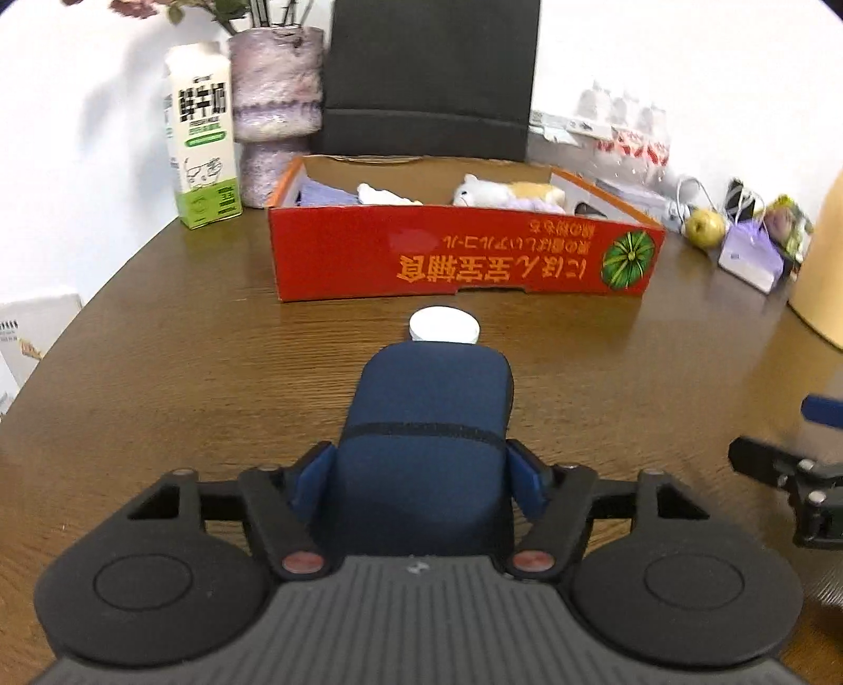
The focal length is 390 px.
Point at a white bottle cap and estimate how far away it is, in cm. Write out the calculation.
Position in the image: (444, 325)
Edges: (409, 322), (479, 326)
Size in the image = √((479 - 409)² + (326 - 322)²) = 70 px
Real size ≈ 4.2 cm
Depth = focal length × real size / size in the image = 390 × 4.2 / 70 = 23.4 cm
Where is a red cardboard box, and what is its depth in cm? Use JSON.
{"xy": [464, 258], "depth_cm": 27.3}
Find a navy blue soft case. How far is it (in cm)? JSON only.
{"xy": [427, 421], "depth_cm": 13.4}
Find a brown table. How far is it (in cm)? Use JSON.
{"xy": [184, 369], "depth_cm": 20.8}
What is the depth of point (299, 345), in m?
0.234
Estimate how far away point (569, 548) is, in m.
0.062
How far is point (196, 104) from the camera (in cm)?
32.2
